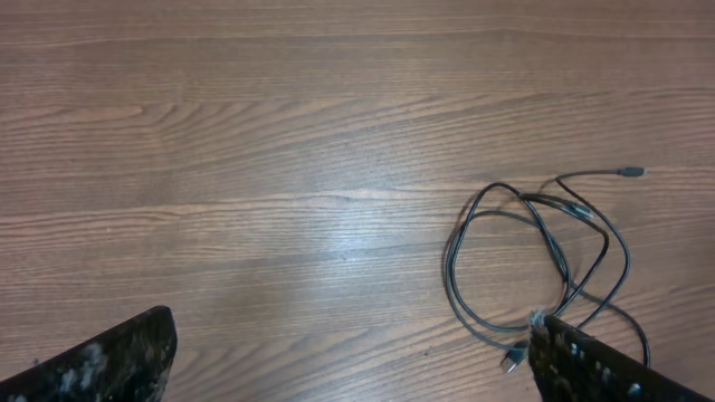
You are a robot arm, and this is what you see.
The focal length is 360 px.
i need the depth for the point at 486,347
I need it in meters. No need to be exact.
About 0.43 m
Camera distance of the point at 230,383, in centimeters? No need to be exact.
About 39 cm
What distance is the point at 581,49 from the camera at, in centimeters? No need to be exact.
About 54 cm
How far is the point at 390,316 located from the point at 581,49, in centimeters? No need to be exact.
About 48 cm
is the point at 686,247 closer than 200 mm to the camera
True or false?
False
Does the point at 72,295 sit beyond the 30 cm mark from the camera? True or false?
True
